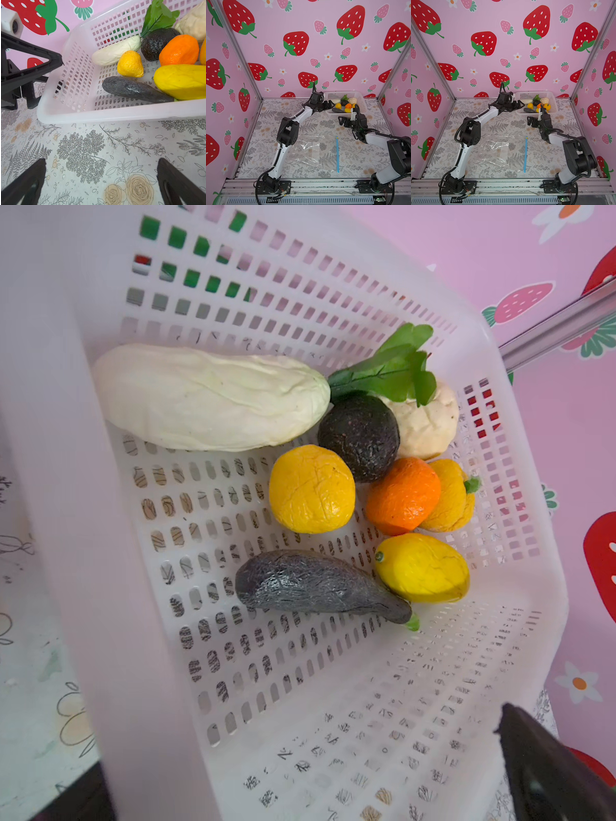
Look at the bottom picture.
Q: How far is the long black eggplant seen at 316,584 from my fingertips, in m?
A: The gap is 0.102 m.
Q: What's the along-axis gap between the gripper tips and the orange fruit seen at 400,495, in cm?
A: That'd be 17.3 cm.
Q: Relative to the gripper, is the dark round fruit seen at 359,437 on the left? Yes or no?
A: no
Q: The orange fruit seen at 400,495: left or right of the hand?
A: I'd say right.
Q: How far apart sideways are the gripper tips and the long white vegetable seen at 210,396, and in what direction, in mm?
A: 60 mm left.
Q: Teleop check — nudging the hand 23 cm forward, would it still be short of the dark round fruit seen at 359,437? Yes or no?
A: no
